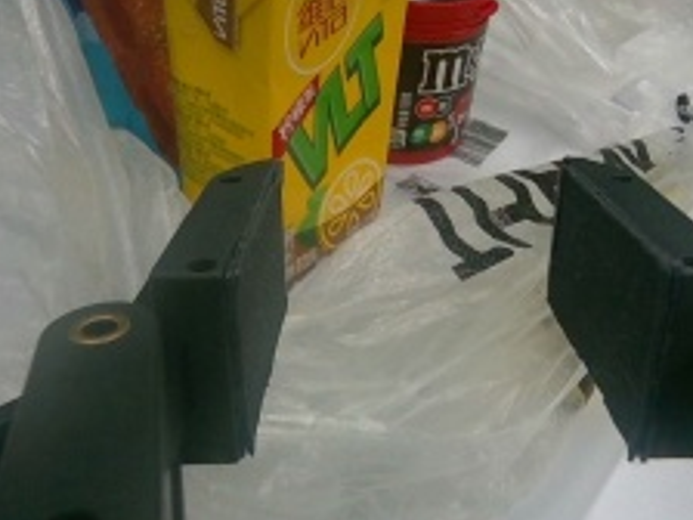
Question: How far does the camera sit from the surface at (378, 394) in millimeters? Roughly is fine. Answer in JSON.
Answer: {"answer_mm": 134}

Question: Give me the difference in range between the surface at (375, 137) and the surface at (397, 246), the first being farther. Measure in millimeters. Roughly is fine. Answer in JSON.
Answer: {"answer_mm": 80}

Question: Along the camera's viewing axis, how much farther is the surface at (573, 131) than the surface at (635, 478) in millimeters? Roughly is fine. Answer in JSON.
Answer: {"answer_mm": 118}

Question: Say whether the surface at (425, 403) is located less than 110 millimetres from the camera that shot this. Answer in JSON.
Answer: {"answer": false}

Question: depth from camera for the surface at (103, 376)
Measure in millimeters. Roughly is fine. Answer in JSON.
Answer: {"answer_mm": 69}

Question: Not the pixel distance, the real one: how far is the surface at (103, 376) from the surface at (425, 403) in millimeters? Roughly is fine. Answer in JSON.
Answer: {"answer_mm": 81}

